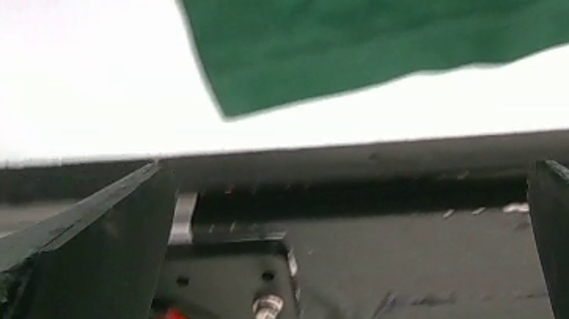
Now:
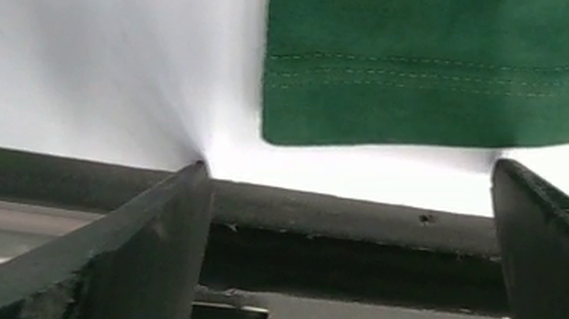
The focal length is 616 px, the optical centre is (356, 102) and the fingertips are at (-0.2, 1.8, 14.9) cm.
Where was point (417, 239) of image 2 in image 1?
[375, 174]
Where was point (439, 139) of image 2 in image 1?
[318, 91]
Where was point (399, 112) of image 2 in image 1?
[288, 82]
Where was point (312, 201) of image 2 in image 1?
[274, 158]
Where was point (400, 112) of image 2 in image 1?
[288, 82]
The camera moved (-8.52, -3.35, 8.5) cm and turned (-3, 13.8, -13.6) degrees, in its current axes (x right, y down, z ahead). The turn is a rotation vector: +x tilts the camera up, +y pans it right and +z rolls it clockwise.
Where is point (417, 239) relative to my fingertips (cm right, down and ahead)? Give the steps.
Match in image 1: (375, 174)
Lens distortion: small
With the camera's turn undone = (375, 174) rotated by (3, -13.8, 13.6) degrees = (212, 128)
Shift in x = 212 - 417 = -205 px
Pixels from centre = 212 - 356 = -144 px
Depth = (focal length × move right - pixels from centre × move ahead) / shift = (616 × (-8.52) - (-144) × 8.5) / (-205) = (-5248.32 - (-1224)) / (-205) = -4024.32 / (-205) = 19.6 cm
Right of the camera = (x - centre x) × depth / focal length = (417 - 356) × 19.6 / 616 = 1.9 cm
Down from the camera = (y - centre y) × depth / focal length = (239 - 102) × 19.6 / 616 = 4.4 cm
Offset = (right, down, depth) - fingertips = (1.9, 4.4, 19.6) - (-0.2, 1.8, 14.9) = (2.1, 2.6, 4.7) cm
Would closing now pinch that exact spot? no
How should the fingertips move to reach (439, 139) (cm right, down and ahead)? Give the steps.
Match in image 1: (318, 91)
Lens distortion: small
With the camera's turn undone = (318, 91) rotated by (3, -13.8, 13.6) degrees = (173, 30)
Shift in x = 173 - 439 = -266 px
Pixels from centre = 173 - 356 = -183 px
Depth = (focal length × move right - pixels from centre × move ahead) / shift = (616 × (-8.52) - (-183) × 8.5) / (-266) = (-5248.32 - (-1555.5)) / (-266) = -3692.82 / (-266) = 13.9 cm
Right of the camera = (x - centre x) × depth / focal length = (439 - 356) × 13.9 / 616 = 1.9 cm
Down from the camera = (y - centre y) × depth / focal length = (139 - 102) × 13.9 / 616 = 0.8 cm
Offset = (right, down, depth) - fingertips = (1.9, 0.8, 13.9) - (-0.2, 1.8, 14.9) = (2.1, -1.0, -1.0) cm
Would closing now pinch that exact spot? maybe
